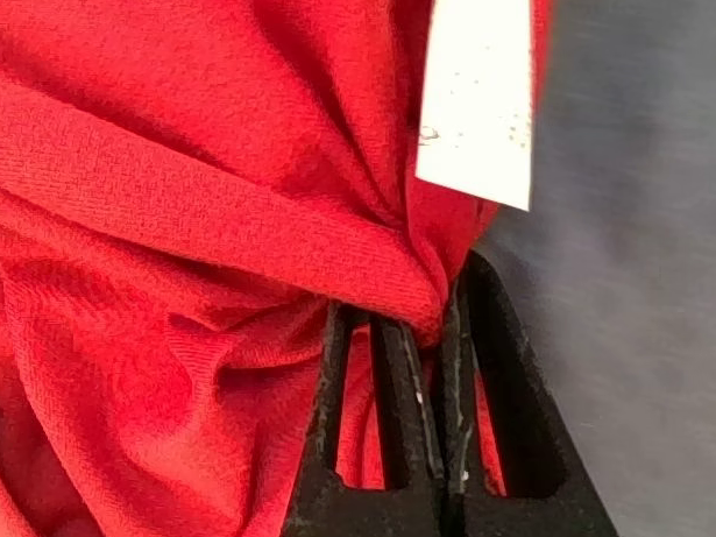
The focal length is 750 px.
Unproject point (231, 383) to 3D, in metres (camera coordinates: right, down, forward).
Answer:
(-0.023, 0.021, 0.137)

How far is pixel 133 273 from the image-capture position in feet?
0.436

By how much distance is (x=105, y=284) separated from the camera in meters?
0.140

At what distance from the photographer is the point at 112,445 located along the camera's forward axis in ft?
0.468

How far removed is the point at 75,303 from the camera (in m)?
0.141

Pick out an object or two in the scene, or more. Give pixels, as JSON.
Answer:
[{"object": "garment", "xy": [70, 216]}]

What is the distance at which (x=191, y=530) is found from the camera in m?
0.141

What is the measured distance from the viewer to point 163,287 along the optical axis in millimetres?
132

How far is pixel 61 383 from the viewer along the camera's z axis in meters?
0.141

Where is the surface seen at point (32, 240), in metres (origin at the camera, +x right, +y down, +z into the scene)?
(-0.060, -0.005, 0.137)

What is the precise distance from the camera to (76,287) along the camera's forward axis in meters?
0.141
